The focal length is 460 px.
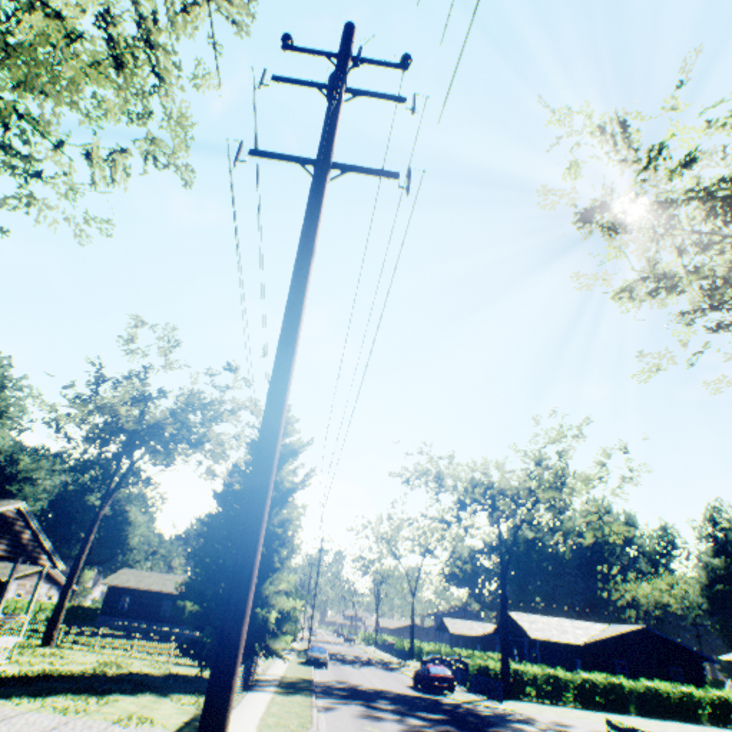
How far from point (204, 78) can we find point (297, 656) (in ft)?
155

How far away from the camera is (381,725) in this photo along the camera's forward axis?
17.9m

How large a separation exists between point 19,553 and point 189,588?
34.4 meters

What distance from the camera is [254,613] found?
23.1 metres

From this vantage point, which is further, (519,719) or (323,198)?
(519,719)

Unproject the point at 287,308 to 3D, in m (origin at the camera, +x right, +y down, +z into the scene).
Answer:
(-0.85, -0.59, 4.84)

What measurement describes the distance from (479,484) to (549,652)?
778 inches

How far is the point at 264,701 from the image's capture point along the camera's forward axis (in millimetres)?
18890

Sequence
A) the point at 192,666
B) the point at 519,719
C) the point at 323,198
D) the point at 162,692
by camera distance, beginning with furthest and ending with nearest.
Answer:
the point at 192,666
the point at 519,719
the point at 162,692
the point at 323,198

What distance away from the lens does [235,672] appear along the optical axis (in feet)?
10.5

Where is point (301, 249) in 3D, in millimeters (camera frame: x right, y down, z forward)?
(-754, -1286, 5224)

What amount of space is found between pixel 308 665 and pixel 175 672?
16.2 meters

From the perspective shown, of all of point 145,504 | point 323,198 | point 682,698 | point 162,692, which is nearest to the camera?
point 323,198

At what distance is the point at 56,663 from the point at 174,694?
8029 millimetres

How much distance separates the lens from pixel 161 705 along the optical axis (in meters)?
15.9

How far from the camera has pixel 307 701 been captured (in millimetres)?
20305

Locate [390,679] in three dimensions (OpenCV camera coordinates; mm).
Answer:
(1817, 25197, 35273)

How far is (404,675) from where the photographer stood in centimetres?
4068

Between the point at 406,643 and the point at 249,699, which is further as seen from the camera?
the point at 406,643

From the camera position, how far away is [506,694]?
3297 cm

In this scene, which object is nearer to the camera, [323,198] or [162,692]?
[323,198]

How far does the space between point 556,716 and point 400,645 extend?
44287 millimetres

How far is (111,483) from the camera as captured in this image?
31.7 meters
